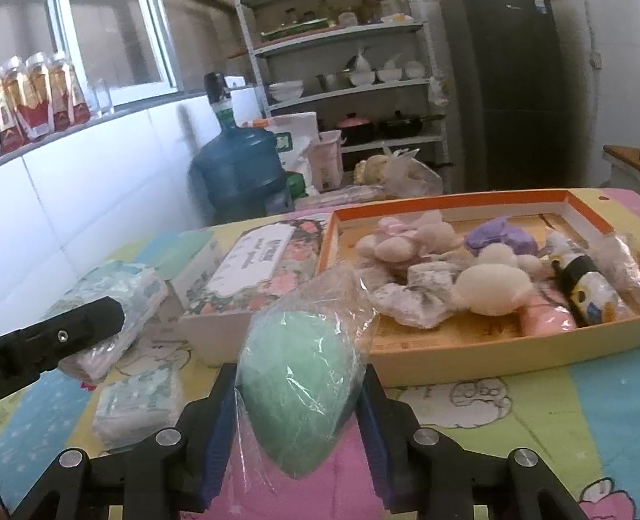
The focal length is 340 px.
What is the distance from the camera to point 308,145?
1296mm

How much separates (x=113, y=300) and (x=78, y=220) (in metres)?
0.526

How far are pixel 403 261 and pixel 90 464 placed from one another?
0.240 meters

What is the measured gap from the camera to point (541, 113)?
1427 millimetres

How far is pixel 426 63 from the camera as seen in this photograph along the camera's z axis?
5.276 ft

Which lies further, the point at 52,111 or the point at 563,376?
the point at 52,111

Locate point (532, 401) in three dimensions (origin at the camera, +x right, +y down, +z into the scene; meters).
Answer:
(0.130, 0.081, 0.160)

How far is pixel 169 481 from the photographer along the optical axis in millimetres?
58

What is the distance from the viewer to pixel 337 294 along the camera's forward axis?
0.120 m

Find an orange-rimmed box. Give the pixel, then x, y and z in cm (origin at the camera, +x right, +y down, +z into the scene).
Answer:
(516, 343), at (11.3, 4.5, 16.6)

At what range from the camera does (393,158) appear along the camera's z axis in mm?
1139

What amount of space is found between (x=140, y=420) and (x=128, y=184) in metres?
0.656

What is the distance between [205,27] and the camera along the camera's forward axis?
1.616 meters

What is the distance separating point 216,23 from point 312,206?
1710mm

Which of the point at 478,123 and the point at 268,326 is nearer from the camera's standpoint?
the point at 268,326

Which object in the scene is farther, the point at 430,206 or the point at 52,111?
the point at 52,111

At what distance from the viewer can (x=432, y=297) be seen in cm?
23.8

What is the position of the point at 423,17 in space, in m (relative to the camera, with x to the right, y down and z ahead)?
(0.571, -1.314, 1.414)
